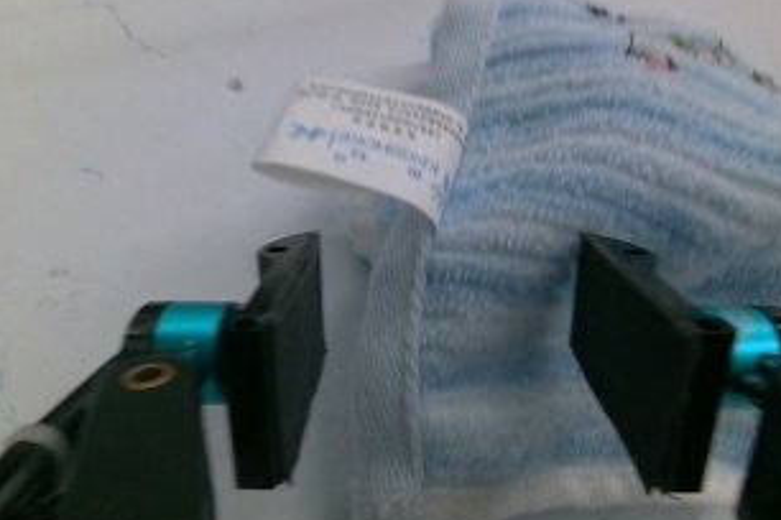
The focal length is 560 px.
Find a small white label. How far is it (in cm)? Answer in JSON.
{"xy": [366, 138], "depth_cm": 10.3}
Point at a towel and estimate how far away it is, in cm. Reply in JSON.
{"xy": [641, 144], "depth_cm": 10.2}
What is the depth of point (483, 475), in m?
0.103
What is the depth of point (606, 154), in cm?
10.1
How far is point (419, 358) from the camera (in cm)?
10.2
